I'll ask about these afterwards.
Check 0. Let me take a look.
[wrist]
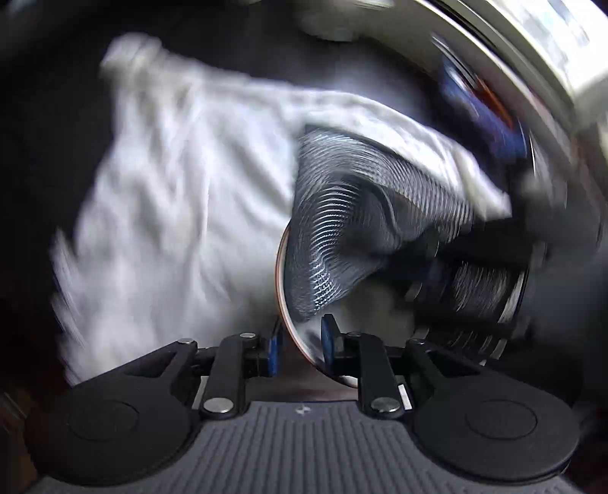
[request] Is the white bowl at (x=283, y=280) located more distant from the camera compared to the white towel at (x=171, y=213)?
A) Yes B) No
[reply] B) No
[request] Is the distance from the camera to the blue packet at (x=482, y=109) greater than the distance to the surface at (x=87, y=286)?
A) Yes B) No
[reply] A) Yes
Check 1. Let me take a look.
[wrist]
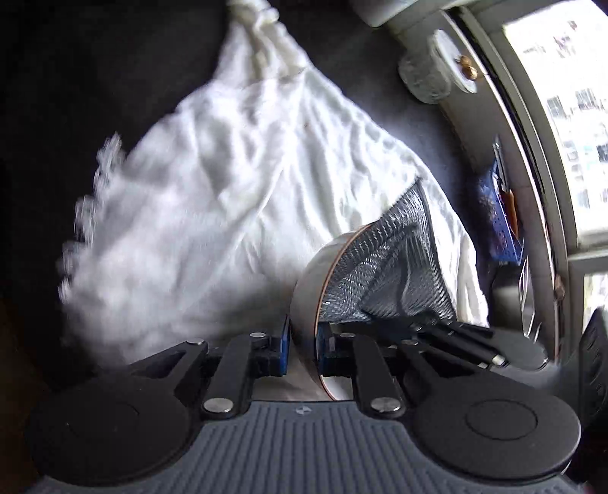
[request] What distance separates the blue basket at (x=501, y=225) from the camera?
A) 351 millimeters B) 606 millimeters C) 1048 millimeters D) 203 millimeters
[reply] A) 351 millimeters
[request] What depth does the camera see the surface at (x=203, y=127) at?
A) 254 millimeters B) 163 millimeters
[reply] B) 163 millimeters
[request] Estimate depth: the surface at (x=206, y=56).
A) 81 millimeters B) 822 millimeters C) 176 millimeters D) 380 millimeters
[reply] C) 176 millimeters
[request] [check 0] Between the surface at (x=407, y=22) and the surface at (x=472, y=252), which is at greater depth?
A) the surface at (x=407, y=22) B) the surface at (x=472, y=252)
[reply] A) the surface at (x=407, y=22)
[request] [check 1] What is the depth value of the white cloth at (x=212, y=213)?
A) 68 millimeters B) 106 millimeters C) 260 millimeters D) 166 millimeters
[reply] D) 166 millimeters
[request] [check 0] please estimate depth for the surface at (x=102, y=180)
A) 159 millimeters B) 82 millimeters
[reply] A) 159 millimeters
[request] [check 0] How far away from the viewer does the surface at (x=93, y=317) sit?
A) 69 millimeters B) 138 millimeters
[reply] B) 138 millimeters
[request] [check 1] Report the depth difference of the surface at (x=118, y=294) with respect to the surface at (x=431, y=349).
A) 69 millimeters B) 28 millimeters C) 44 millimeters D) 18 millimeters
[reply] C) 44 millimeters
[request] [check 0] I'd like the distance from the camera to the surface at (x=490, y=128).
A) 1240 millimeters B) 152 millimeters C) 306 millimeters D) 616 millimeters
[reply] C) 306 millimeters
